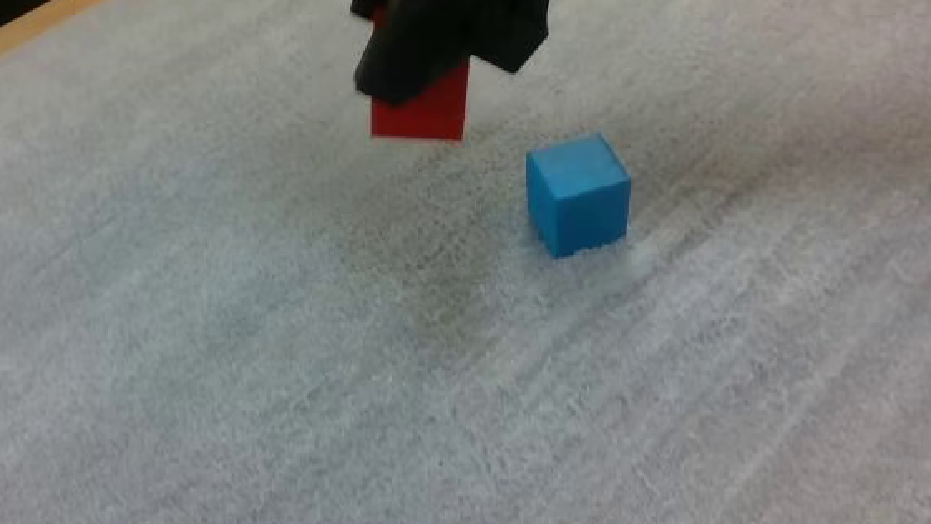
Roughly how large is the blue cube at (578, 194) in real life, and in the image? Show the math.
Real span ≈ 4.9 cm
Edge pixels: (566, 142), (592, 248)
Span in the image = √((592 - 566)² + (248 - 142)²) = 109 px
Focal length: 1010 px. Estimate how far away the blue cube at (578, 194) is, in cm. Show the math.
Distance from the camera = focal length · real span / span in the image = 1010 · 4.9 / 109 = 45.4 cm
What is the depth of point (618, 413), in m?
0.400
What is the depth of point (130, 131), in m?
0.545
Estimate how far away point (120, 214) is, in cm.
50.6
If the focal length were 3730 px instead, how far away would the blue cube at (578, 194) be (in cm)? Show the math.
Distance from the camera = focal length · real span / span in the image = 3730 · 4.9 / 109 = 167.7 cm
